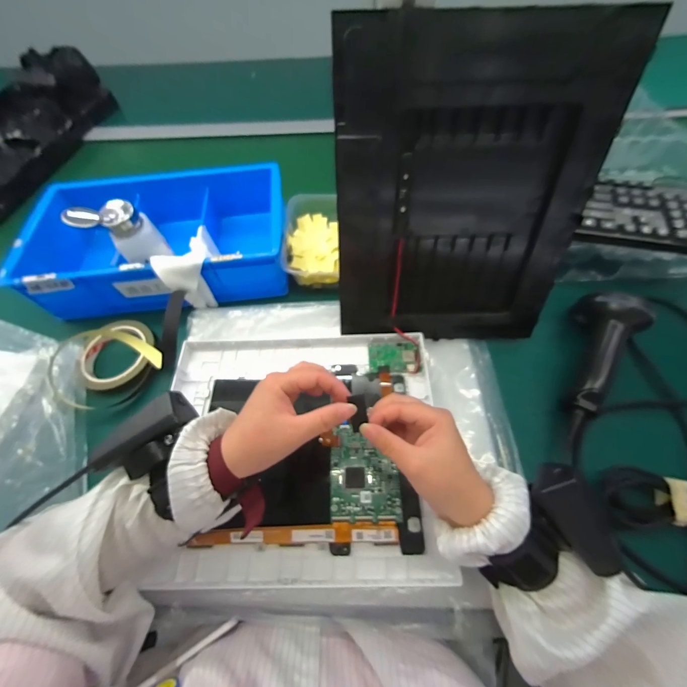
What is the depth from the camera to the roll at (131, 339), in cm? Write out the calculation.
Edge pixels: (79, 370), (154, 339)
Actual size across the line of sight ~ 10.9 cm
Size in the image = sqrt((154 - 79)**2 + (370 - 339)**2) = 81 px
Focal length ~ 300 px
Distance from the camera = focal length * actual size / size in the image = 300 * 10.9 / 81 = 40.4 cm
